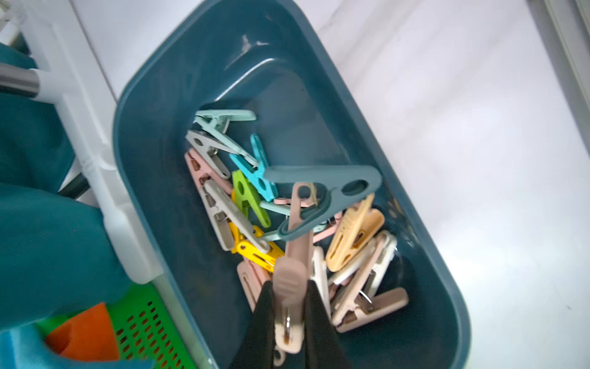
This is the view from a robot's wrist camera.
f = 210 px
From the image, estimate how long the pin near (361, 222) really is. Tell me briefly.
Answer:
The estimate for the length of the pin near (361, 222) is 54 mm.
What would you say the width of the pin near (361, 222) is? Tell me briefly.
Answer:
Edge to edge, the pin near (361, 222) spans 25 mm.
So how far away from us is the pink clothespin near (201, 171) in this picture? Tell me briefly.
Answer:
The depth of the pink clothespin near (201, 171) is 190 mm.
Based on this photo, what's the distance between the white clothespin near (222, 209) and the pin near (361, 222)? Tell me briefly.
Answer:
Going straight from the white clothespin near (222, 209) to the pin near (361, 222) covers 113 mm.
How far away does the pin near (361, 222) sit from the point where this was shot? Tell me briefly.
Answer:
Relative to the camera, the pin near (361, 222) sits at a depth of 142 mm.
